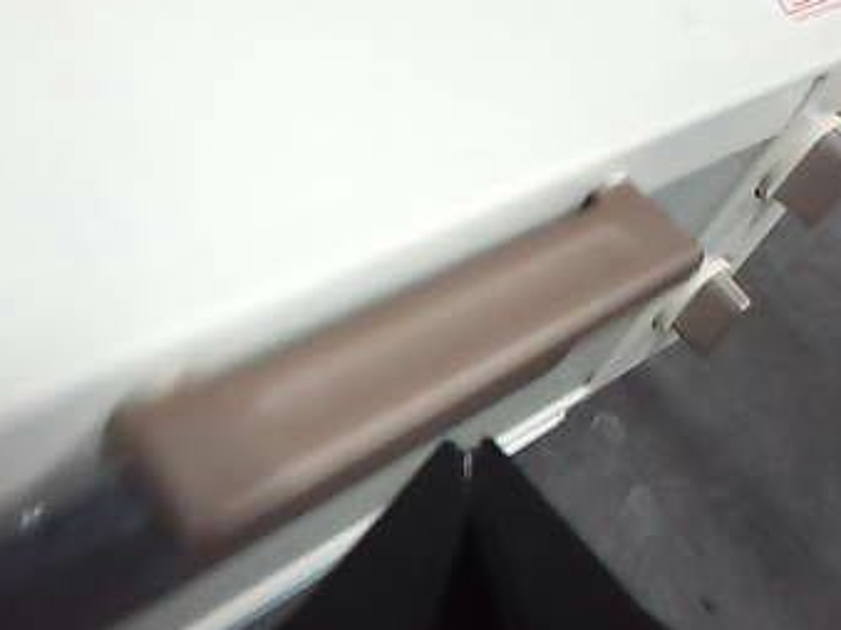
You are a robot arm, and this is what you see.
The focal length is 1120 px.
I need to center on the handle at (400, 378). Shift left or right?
left
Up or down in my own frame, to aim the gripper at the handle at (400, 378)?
down
